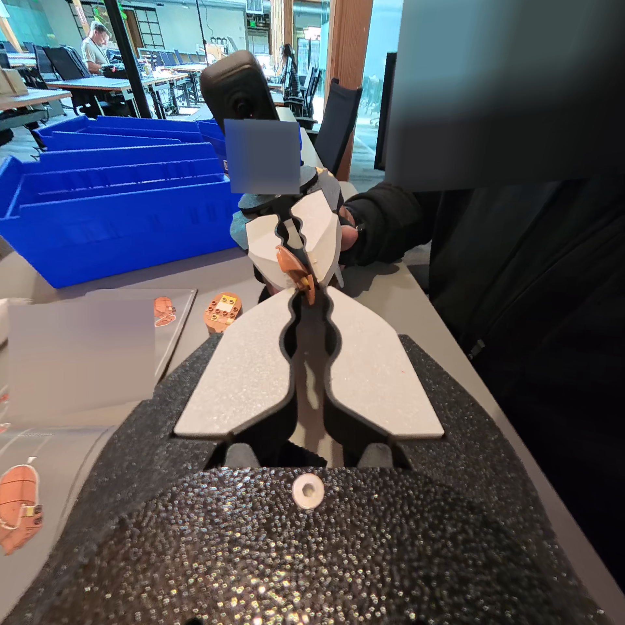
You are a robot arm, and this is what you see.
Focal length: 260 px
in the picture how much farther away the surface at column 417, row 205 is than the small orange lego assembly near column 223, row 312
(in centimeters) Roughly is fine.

10

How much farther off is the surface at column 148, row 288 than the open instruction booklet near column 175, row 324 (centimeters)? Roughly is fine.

4

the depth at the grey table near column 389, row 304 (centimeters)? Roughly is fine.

34

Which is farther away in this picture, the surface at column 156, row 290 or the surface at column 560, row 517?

surface at column 156, row 290

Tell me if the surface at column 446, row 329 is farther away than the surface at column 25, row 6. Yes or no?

No

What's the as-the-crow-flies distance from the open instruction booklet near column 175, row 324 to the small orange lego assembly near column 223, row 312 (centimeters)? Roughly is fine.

6

